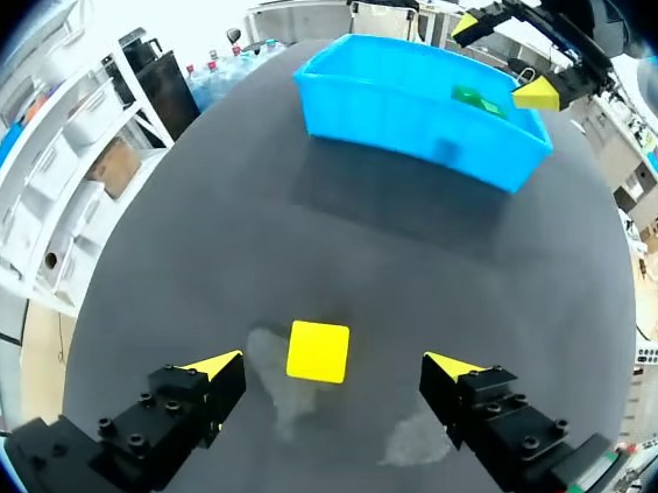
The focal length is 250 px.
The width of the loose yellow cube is 3 cm.
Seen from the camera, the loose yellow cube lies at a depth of 12 cm.
